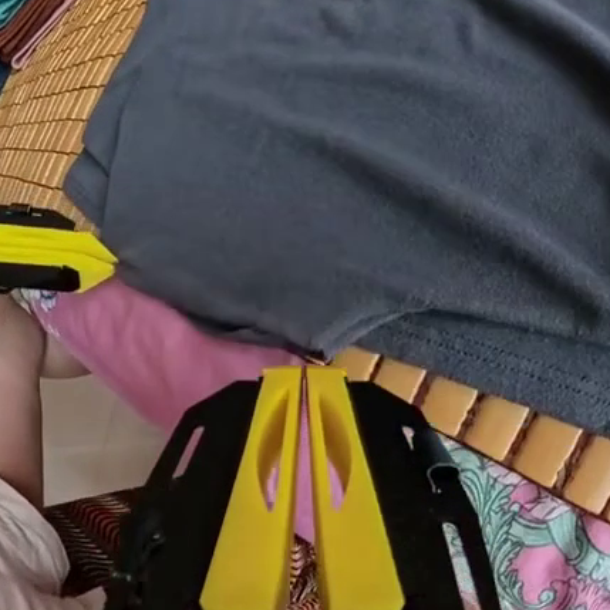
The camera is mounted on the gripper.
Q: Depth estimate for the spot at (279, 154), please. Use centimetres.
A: 22.8 cm
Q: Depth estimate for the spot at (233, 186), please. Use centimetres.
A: 23.9 cm
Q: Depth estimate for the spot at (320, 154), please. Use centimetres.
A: 21.5 cm
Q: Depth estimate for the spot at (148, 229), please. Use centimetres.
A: 26.8 cm
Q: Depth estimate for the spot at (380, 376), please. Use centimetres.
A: 18.3 cm
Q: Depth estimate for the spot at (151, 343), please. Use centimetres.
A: 26.0 cm
